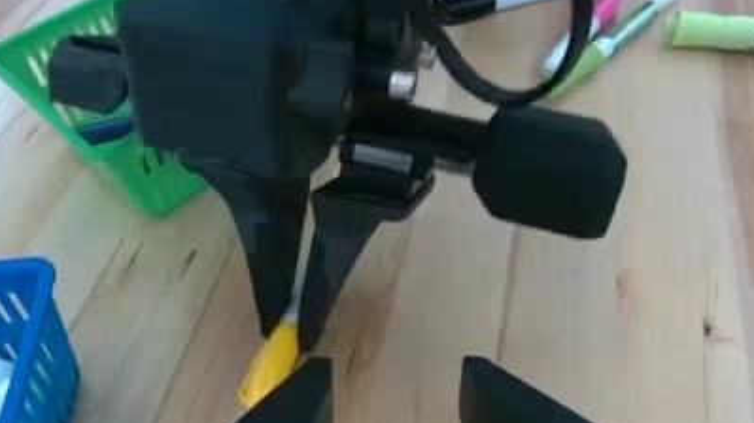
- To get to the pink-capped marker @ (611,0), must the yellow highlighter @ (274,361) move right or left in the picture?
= right
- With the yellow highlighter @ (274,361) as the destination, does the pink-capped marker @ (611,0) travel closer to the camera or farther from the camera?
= closer
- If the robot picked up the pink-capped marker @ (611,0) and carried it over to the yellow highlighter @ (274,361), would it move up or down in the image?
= down
